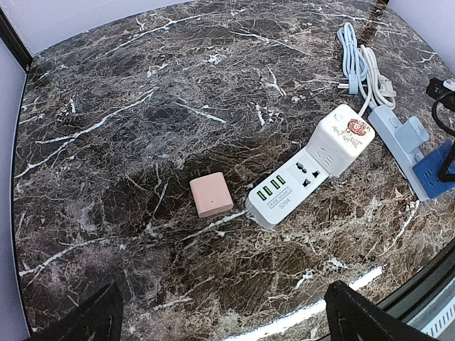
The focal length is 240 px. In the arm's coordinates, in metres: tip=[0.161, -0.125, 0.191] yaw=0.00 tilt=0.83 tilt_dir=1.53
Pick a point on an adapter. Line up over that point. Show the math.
Adapter: pixel (342, 135)
Going straight down, the gripper lands at: (220, 282)
Offset right in the image ≈ 0.131 m
Offset up in the image ≈ 0.143 m
Image right, in the arm's axes = (cos(yaw), sin(yaw)) = (cos(0.00), sin(0.00)) = (1.000, 0.000)
Image up, in the arm's axes = (-sin(yaw), cos(yaw)) = (0.000, 1.000)
Move = offset right · image right + offset up · image up = 0.131 · (1.000, 0.000) + 0.143 · (0.000, 1.000) = (0.131, 0.143) m
Goal = tip + move = (0.161, -0.125) + (0.131, 0.143) = (0.292, 0.018) m
Length of the move = √(0.131² + 0.143²) = 0.194 m
Already lined up (within 0.02 m)? 0.194 ≥ 0.02, so no
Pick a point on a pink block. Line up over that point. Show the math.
Pink block: pixel (209, 188)
Going straight down, the gripper lands at: (220, 282)
Offset right in the image ≈ -0.012 m
Offset up in the image ≈ 0.107 m
Image right, in the arm's axes = (cos(yaw), sin(yaw)) = (cos(0.00), sin(0.00)) = (1.000, 0.000)
Image up, in the arm's axes = (-sin(yaw), cos(yaw)) = (0.000, 1.000)
Move = offset right · image right + offset up · image up = -0.012 · (1.000, 0.000) + 0.107 · (0.000, 1.000) = (-0.012, 0.107) m
Goal = tip + move = (0.161, -0.125) + (-0.012, 0.107) = (0.149, -0.018) m
Length of the move = √((-0.012)² + 0.107²) = 0.108 m
Already lined up (within 0.02 m)? 0.108 ≥ 0.02, so no
